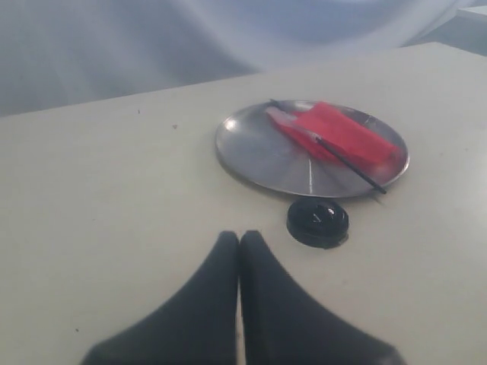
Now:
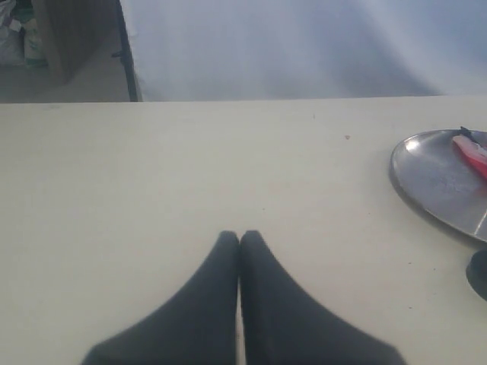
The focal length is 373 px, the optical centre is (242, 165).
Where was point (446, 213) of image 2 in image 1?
[265, 178]
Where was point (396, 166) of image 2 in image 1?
[221, 146]
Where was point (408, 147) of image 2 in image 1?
[228, 127]
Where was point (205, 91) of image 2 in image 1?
[18, 104]
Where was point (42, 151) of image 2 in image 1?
out of view
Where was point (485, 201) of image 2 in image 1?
[295, 160]
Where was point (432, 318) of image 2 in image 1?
hidden
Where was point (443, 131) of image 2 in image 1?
[255, 106]
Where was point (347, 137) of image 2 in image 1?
[174, 126]
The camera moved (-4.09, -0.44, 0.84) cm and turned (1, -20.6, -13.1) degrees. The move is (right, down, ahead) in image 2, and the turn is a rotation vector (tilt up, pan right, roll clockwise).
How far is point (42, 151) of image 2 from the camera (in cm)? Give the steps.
Same point in image 1: out of view, so can't triangulate
Depth by eye ≈ 53.0 cm
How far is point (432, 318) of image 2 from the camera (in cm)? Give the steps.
Same point in image 1: hidden, so can't triangulate
Depth by eye ≈ 31.2 cm
